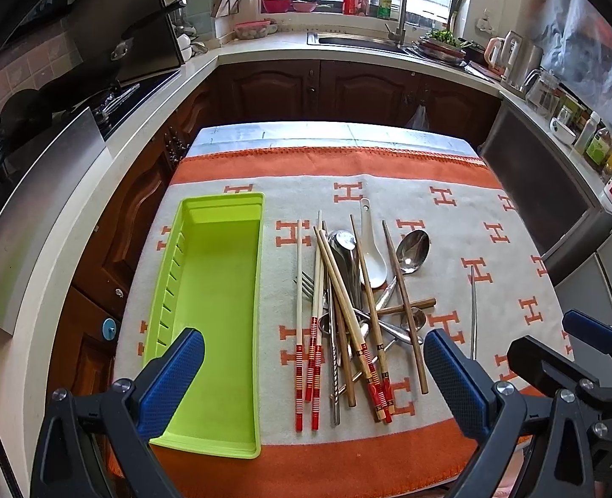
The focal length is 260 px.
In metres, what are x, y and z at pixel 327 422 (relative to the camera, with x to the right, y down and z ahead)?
(0.021, 0.170, 0.215)

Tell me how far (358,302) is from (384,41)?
4.186 ft

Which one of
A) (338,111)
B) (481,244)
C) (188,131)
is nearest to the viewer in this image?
(481,244)

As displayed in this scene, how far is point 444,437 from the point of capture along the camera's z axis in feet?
0.64

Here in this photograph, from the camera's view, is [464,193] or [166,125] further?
[166,125]

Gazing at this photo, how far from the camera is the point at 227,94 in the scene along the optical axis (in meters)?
0.79

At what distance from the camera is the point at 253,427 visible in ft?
0.69

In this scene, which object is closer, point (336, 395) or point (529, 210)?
point (336, 395)

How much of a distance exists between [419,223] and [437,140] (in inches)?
12.09

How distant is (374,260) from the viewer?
32.2 cm

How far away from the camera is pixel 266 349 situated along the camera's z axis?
26.0 cm

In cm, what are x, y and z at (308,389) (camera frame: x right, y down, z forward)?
(0.2, 13.9, 23.1)

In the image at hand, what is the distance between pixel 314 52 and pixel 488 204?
2.283ft

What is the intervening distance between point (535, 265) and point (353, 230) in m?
0.34

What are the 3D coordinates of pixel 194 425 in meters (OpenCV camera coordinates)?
(-0.116, 0.179, 0.205)

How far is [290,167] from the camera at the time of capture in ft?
1.41

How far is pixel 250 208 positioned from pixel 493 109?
3.523 feet

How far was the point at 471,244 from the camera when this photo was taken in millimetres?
348

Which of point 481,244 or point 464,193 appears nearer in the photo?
point 481,244

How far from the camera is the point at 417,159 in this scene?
465 mm

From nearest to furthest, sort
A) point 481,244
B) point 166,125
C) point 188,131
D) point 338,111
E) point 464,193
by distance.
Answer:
1. point 481,244
2. point 464,193
3. point 166,125
4. point 188,131
5. point 338,111

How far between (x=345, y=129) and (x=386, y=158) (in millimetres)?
129

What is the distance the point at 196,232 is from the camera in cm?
34.4
